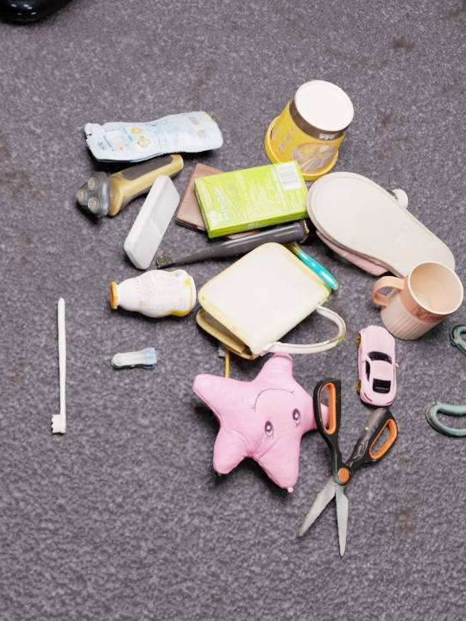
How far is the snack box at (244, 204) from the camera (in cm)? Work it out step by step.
Edge pixels: (201, 208), (307, 187)
Physical span across the line of sight ≈ 15.5 cm
Apparent span = √((307 − 201)² + (208 − 187)²) = 108 px
Focal length ≈ 790 px
Depth = focal length × physical span ÷ apparent span = 790 × 15.5 ÷ 108 = 113.4 cm
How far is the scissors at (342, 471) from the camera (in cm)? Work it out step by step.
Edge pixels: (396, 423), (339, 550)
Physical span across the line of sight ≈ 18.3 cm
Apparent span = √((396 − 339)² + (550 − 423)²) = 139 px
Depth = focal length × physical span ÷ apparent span = 790 × 18.3 ÷ 139 = 104.0 cm
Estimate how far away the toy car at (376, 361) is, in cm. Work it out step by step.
Edge pixels: (377, 326), (376, 406)
Physical span across the line of sight ≈ 11.4 cm
Apparent span = √((377 − 376)² + (406 − 326)²) = 80 px
Depth = focal length × physical span ÷ apparent span = 790 × 11.4 ÷ 80 = 112.6 cm
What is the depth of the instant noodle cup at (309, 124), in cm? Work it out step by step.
Edge pixels: (323, 80), (279, 163)
Physical span across the line of sight ≈ 14.3 cm
Apparent span = √((323 − 279)² + (163 − 80)²) = 94 px
Depth = focal length × physical span ÷ apparent span = 790 × 14.3 ÷ 94 = 120.2 cm
